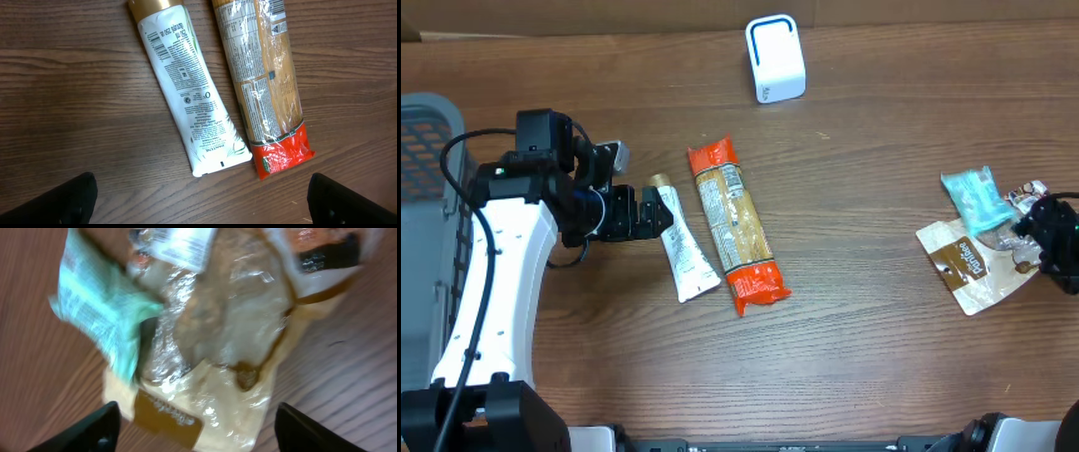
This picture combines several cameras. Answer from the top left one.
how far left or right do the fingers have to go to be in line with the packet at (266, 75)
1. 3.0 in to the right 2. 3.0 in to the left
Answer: 1
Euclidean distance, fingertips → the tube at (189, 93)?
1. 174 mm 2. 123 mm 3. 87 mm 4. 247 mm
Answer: 2
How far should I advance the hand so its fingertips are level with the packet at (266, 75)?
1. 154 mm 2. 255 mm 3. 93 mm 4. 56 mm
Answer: 1
